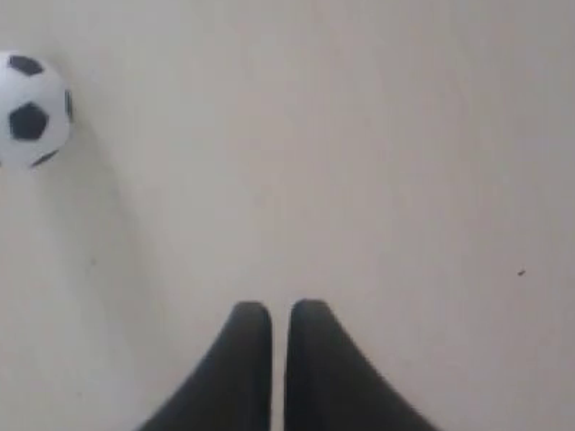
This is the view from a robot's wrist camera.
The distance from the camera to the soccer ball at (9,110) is 8 inches.
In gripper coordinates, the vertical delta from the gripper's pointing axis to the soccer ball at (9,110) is 1 inch up.
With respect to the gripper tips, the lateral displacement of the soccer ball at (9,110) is 3 inches to the left.
